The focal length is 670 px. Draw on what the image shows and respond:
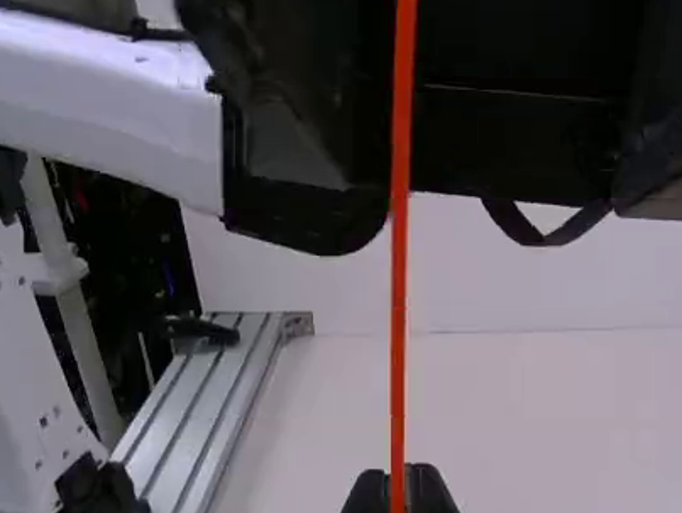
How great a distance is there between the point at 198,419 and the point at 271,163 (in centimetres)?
68.8

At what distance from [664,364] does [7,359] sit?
71.8 centimetres

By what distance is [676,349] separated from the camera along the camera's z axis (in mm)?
819

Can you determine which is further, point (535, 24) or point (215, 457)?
point (215, 457)

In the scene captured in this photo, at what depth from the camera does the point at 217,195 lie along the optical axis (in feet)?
0.803

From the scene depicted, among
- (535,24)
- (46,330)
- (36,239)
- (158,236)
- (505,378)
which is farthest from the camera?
(158,236)

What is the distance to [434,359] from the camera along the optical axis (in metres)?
0.860

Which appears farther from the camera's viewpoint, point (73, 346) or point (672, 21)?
point (73, 346)

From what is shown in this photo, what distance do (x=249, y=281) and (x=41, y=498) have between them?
0.522 meters

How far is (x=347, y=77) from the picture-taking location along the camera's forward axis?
11.2 centimetres

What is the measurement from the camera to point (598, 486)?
633mm

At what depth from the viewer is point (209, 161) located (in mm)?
241

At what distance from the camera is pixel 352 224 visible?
22.4 cm

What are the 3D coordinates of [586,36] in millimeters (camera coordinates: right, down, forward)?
(45, -40, 118)

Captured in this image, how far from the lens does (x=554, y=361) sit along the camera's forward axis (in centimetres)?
82.6

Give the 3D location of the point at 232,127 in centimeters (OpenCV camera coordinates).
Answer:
(-3.6, -4.4, 23.1)

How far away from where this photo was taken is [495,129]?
0.402ft

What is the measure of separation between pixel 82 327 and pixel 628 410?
976 millimetres

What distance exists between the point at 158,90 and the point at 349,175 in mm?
146

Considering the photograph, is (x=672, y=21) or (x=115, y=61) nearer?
(x=672, y=21)

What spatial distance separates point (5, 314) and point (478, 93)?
1.153ft

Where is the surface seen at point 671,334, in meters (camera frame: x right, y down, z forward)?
(0.442, 0.104, 0.851)

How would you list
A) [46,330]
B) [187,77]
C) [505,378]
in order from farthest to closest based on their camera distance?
[505,378], [46,330], [187,77]
